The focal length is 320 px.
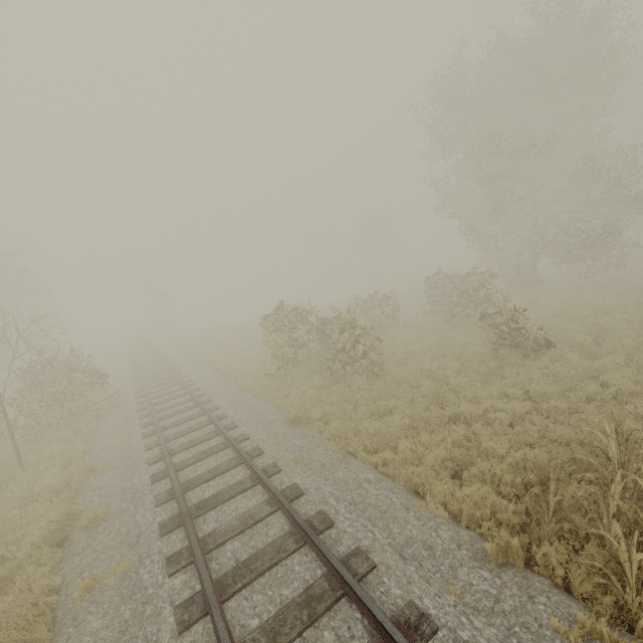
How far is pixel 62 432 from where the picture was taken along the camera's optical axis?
13.1 m

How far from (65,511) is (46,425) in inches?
318

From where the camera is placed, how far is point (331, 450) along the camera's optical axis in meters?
7.88

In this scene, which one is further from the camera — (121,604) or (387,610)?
(121,604)

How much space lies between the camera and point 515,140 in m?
22.9

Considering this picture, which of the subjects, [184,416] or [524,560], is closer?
[524,560]

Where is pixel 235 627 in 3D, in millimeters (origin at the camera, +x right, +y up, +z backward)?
(-1096, -3903, -4102)

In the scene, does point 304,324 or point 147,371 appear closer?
point 304,324

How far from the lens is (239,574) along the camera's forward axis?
477 centimetres

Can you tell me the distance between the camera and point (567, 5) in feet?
55.5

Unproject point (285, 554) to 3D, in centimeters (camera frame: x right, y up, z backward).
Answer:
(-55, -358, -495)

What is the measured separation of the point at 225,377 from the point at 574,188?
77.7ft

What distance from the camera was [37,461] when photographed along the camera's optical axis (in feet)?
35.9

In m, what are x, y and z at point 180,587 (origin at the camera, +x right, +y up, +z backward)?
(-2.12, -3.98, -4.82)

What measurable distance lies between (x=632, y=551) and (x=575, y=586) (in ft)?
3.17

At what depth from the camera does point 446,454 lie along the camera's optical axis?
692cm

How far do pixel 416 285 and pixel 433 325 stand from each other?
21713 mm

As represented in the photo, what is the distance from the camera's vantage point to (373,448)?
8000mm

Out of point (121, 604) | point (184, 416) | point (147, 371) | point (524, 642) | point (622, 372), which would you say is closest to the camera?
point (524, 642)

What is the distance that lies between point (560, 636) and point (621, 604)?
0.84 m

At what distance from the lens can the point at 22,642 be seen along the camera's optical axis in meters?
4.59

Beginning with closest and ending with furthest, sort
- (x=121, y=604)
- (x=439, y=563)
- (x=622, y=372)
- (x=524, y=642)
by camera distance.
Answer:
(x=524, y=642) < (x=439, y=563) < (x=121, y=604) < (x=622, y=372)
